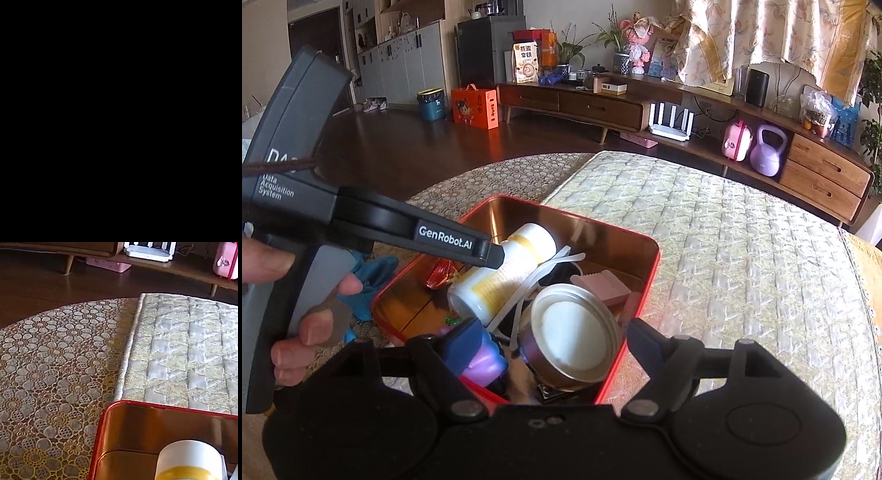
Tell me if the red metal tin located at <222, 419> is farther away than pixel <127, 267>. Return JSON. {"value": false}
How far away does pixel <126, 432> sit from the point where this was shot (centimeters)? Return JSON. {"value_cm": 22.6}
Find the depth of pixel <24, 255>. I need it in centimeters. Return JSON. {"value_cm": 196.0}
